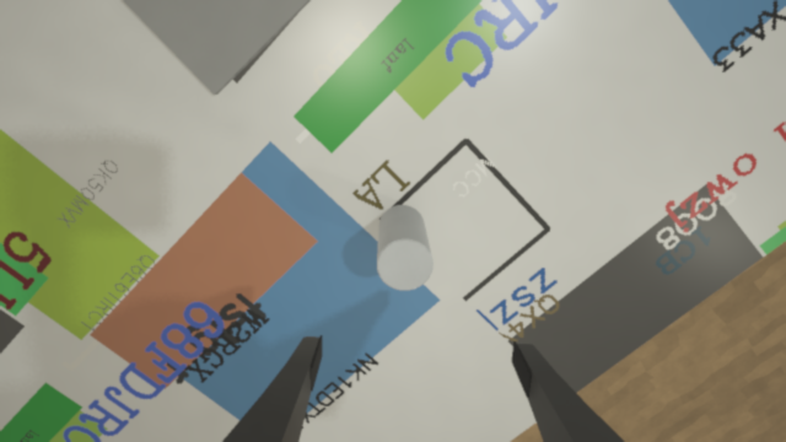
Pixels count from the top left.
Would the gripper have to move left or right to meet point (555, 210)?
right
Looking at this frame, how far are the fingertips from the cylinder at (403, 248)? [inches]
around 2.8 in
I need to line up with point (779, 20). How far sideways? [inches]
7.5 in right
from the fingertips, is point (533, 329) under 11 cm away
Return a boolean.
false
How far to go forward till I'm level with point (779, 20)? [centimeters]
around 12.4 cm
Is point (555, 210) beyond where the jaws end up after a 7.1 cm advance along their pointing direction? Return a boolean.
true
